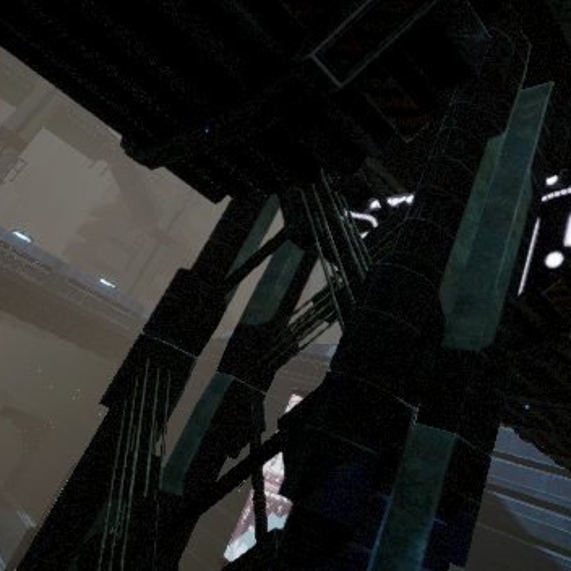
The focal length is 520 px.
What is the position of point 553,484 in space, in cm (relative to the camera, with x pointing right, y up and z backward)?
(761, -550, -1433)

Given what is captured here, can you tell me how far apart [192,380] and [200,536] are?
920cm

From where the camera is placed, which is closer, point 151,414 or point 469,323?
point 469,323

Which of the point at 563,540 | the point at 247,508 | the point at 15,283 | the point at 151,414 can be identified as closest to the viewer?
the point at 151,414

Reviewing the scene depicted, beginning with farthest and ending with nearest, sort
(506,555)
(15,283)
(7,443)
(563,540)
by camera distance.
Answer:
(7,443)
(15,283)
(506,555)
(563,540)

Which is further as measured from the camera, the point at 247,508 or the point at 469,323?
the point at 247,508

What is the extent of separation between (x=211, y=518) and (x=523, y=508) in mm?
14282

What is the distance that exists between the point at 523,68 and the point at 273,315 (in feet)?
10.9

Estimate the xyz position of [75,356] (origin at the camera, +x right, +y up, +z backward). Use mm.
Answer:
(-17006, -5423, -48250)

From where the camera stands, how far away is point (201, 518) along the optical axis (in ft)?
82.4

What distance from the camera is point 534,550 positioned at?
14016mm

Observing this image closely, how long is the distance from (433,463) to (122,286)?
47.3 meters

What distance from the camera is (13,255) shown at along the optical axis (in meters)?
33.2

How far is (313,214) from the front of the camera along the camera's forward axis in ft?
13.8

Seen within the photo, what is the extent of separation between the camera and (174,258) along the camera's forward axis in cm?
5514

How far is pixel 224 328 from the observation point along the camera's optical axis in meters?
56.8

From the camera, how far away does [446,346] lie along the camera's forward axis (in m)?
3.46

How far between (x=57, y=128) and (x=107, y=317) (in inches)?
889

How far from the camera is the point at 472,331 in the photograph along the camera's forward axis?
132 inches

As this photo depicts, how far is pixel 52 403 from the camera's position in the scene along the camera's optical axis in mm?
46512

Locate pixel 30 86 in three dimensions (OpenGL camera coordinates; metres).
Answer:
(-20.77, 16.91, -45.39)

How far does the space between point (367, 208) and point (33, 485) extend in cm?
4121

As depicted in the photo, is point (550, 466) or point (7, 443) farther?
point (7, 443)
